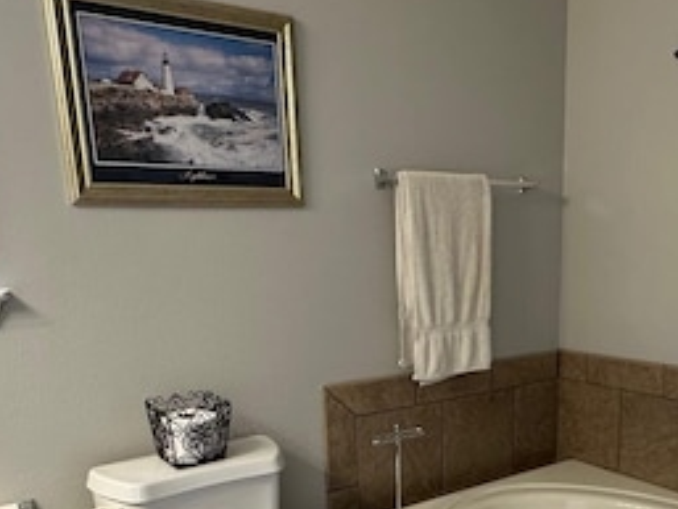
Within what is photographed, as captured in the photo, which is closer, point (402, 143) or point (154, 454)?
point (154, 454)

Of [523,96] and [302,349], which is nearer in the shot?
[302,349]

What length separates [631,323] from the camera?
2141 mm

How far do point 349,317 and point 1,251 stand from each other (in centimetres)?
88

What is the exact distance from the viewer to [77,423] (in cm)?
170

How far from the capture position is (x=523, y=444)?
2316mm

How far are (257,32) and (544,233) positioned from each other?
1153 millimetres

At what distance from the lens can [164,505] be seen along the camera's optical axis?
155cm

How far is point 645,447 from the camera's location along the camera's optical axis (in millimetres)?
2047

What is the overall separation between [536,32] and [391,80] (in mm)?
616

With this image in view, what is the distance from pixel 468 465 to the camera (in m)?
2.20

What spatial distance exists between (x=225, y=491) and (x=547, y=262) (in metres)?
1.40

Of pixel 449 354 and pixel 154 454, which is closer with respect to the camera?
pixel 154 454

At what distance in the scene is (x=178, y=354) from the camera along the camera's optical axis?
5.93ft

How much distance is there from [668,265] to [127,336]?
159 centimetres

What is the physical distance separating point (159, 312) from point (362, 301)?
0.58 metres

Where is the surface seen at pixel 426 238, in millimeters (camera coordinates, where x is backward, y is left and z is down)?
(-2052, -276, -32)

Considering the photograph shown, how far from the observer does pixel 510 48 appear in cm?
229

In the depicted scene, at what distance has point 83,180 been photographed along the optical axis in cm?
171

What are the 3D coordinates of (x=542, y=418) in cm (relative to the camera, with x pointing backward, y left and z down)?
(-237, -77, 61)

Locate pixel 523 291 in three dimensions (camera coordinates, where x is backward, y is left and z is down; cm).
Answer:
(-234, -67, 14)
